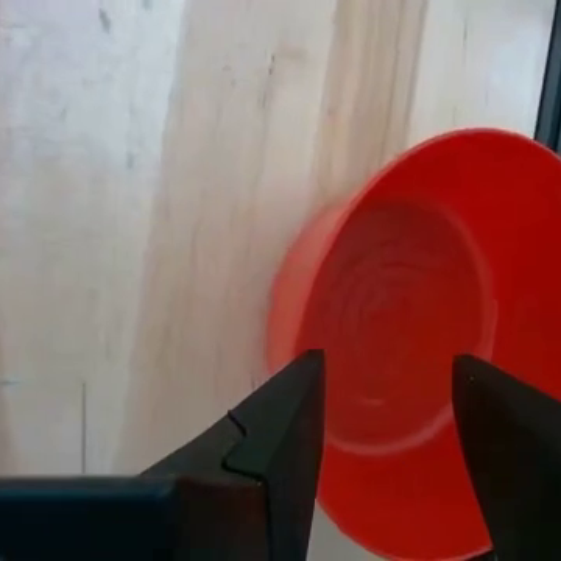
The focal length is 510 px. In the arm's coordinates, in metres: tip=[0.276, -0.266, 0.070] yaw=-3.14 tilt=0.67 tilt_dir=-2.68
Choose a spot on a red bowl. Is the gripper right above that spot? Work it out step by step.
Red bowl: pixel (455, 337)
Going straight down, the gripper lands at: (274, 337)
Gap right in the picture ≈ 0.075 m
Gap up in the picture ≈ -0.007 m
Picture right, in the arm's axes = (cos(yaw), sin(yaw)) = (cos(-3.14), sin(-3.14)) = (-1.000, -0.002)
Picture up, in the arm's axes = (-sin(yaw), cos(yaw)) = (0.002, -1.000)
Move = gap right × picture right + gap up × picture up = 0.075 × (-1.000, -0.002) + (-0.007) × (0.002, -1.000) = (-0.075, 0.007) m
Target = tip + move = (0.276, -0.266) + (-0.075, 0.007) = (0.201, -0.259) m
Distance to move = √((-0.075)² + 0.007²) = 0.075 m
Lined up (within 0.02 m)? 0.075 ≥ 0.02, so no
